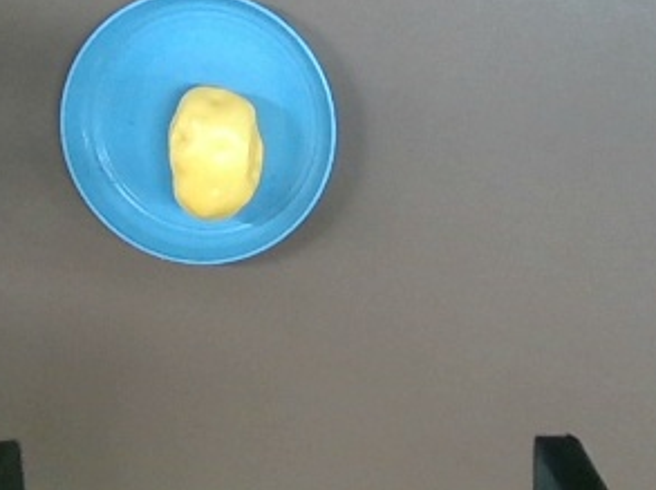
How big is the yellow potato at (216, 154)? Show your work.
True span ≈ 8.9 cm
Opposite edges: (216, 88), (216, 218)
Span in pixels = 218 − 88 = 130 px
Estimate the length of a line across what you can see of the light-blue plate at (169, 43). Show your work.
True span ≈ 19.7 cm
Opposite edges: (61, 126), (334, 126)
Span in pixels = 334 − 61 = 273 px
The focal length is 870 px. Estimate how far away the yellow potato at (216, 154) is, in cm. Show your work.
Depth = focal length × true span / span in pixels = 870 × 8.9 / 130 = 59.6 cm
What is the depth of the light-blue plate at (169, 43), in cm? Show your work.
Depth = focal length × true span / span in pixels = 870 × 19.7 / 273 = 62.8 cm
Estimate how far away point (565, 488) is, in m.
0.129
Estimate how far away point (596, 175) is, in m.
0.622
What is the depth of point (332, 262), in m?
0.650
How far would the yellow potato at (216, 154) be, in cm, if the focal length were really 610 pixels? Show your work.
Depth = focal length × true span / span in pixels = 610 × 8.9 / 130 = 41.8 cm
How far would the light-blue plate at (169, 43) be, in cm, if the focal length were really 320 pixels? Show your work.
Depth = focal length × true span / span in pixels = 320 × 19.7 / 273 = 23.1 cm
